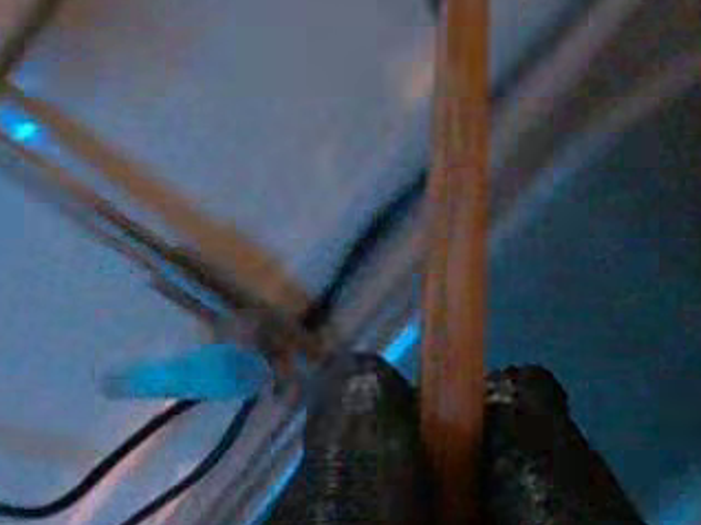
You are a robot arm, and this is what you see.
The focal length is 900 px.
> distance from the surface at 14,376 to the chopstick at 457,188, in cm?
41.7 cm.
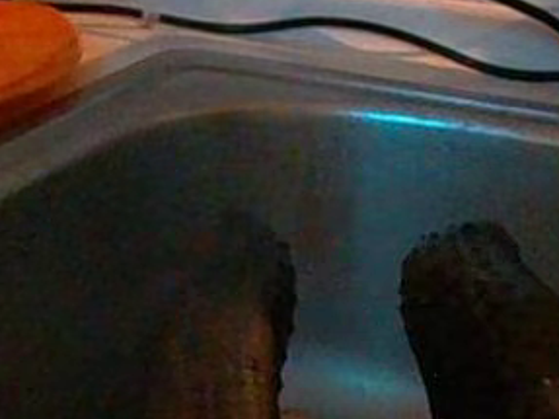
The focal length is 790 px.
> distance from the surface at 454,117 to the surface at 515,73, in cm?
7.8 cm.
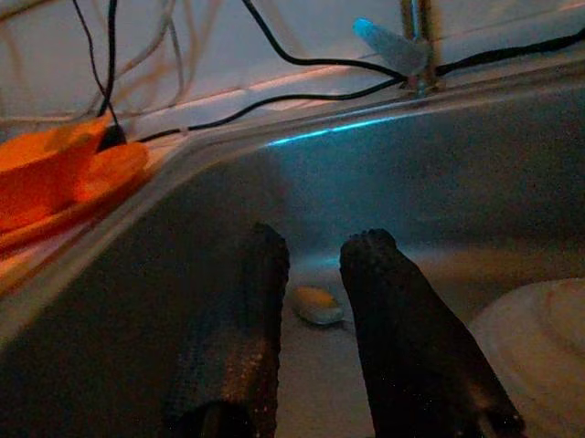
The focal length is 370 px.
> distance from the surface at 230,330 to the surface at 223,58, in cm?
46.8 cm.
